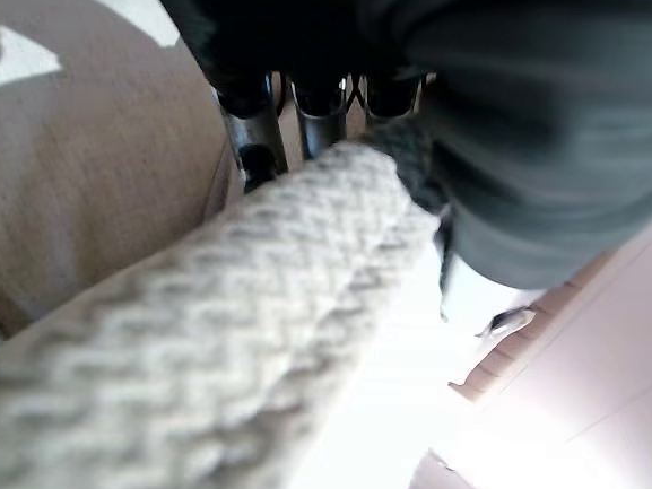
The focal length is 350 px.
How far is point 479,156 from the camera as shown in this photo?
0.244 feet

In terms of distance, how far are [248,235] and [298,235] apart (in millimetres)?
11

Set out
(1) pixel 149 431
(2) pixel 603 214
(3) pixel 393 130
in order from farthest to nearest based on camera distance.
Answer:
(3) pixel 393 130 > (2) pixel 603 214 > (1) pixel 149 431

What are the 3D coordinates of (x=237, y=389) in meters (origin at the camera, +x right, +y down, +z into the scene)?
(-0.015, 0.025, 0.061)

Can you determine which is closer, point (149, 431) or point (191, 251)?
point (149, 431)

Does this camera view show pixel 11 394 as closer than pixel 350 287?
Yes

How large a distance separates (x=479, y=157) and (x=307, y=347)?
5.3 cm

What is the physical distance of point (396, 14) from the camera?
0.067 metres

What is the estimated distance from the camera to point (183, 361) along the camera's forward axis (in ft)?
0.195

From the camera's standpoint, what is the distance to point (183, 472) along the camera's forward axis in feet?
0.177

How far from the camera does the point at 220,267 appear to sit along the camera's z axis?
71 millimetres

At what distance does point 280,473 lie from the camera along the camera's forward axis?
0.189ft

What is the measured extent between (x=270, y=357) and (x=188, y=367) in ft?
0.048

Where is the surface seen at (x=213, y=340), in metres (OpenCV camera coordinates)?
(-0.020, 0.017, 0.063)

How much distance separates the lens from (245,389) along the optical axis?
6.2 centimetres

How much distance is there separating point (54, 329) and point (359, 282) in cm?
6.1

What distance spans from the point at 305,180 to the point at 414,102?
6.2 centimetres

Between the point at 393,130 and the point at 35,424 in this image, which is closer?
the point at 35,424

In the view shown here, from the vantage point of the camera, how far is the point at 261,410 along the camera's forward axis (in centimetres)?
6.2

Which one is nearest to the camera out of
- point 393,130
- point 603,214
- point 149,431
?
point 149,431

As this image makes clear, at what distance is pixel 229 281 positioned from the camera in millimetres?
70

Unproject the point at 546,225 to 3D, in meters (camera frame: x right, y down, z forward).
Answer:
(0.049, -0.004, 0.078)

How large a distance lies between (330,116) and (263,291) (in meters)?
0.090
